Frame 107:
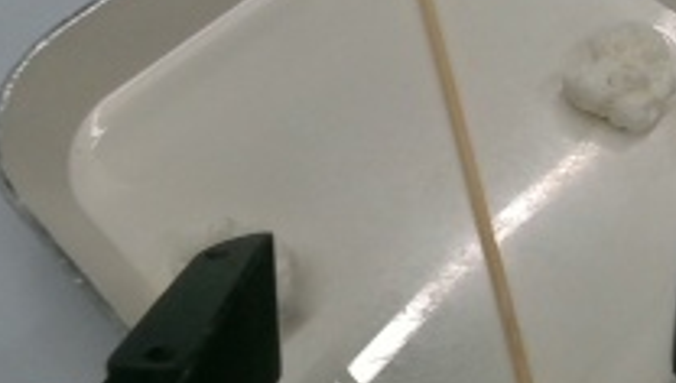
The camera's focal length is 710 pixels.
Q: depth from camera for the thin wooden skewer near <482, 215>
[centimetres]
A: ~14 cm
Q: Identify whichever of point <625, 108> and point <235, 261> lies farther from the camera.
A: point <625, 108>
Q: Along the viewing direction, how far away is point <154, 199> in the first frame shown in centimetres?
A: ~15 cm
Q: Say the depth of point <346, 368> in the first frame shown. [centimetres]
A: ~13 cm
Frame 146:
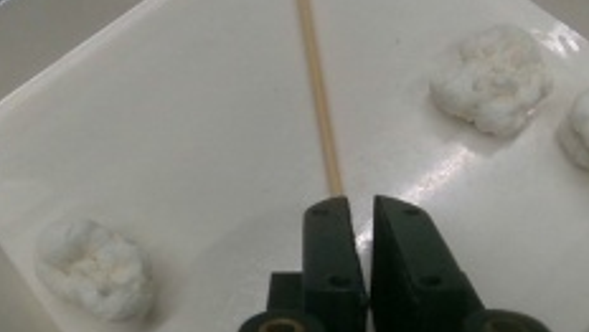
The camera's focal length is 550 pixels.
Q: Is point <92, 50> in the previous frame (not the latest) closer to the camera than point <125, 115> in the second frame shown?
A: no
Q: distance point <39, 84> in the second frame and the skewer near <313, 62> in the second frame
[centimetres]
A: ~7 cm
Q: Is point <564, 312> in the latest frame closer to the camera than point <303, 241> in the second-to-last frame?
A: yes
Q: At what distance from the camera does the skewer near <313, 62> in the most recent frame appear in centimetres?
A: ~14 cm
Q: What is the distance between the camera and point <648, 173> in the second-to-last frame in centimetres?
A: ~15 cm
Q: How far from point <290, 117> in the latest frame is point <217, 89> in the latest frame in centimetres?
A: ~2 cm
